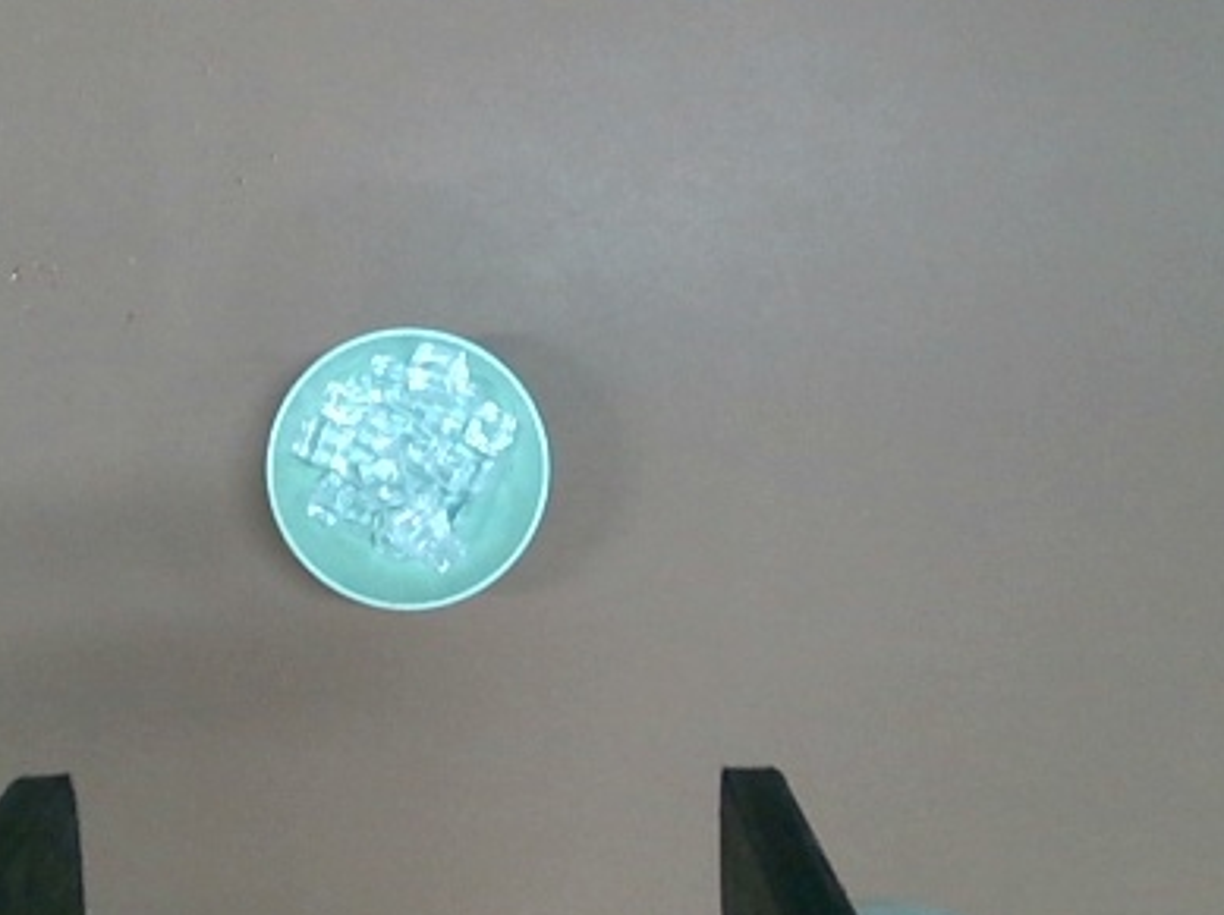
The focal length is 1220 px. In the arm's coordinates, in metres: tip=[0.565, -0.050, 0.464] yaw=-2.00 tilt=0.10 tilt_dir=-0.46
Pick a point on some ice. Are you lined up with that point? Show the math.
Ice: pixel (413, 454)
Where the gripper would land: (446, 465)
Error right in the picture: about -0.017 m
Error up in the picture: about 0.006 m
Picture right, in the arm's axes = (cos(yaw), sin(yaw)) = (cos(-2.00), sin(-2.00)) = (-0.416, -0.909)
Picture up, in the arm's axes = (-sin(yaw), cos(yaw)) = (0.909, -0.416)
Move = error right * picture right + error up * picture up = -0.017 * (-0.416, -0.909) + 0.006 * (0.909, -0.416) = (0.013, 0.013) m
Target = tip + move = (0.565, -0.050) + (0.013, 0.013) = (0.578, -0.037) m
Length of the move = sqrt(0.013^2 + 0.013^2) = 0.018 m
Lined up (within 0.02 m)? 0.018 < 0.02, so yes
